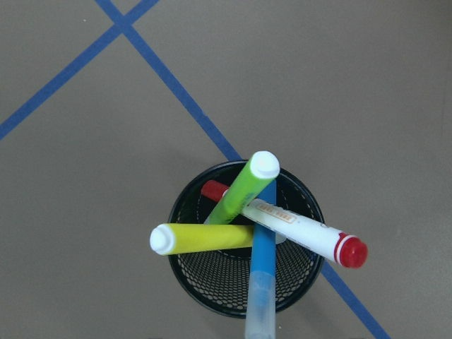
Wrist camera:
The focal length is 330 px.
- What distance separates the red cap at <354, 251> from the camera? In m, please. Return JSON.
- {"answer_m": 0.148}
- Estimate the distance from the camera to the lime green pen at <261, 169>. In m, please. Return JSON.
- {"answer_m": 0.160}
- Give your best guess for how wide the red cap at <354, 251> is. In m, please. Return JSON.
- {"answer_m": 0.013}
- Give an estimate of the distance between the blue pen at <259, 323> and the lime green pen at <261, 169>. In m, please. Return JSON.
- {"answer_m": 0.072}
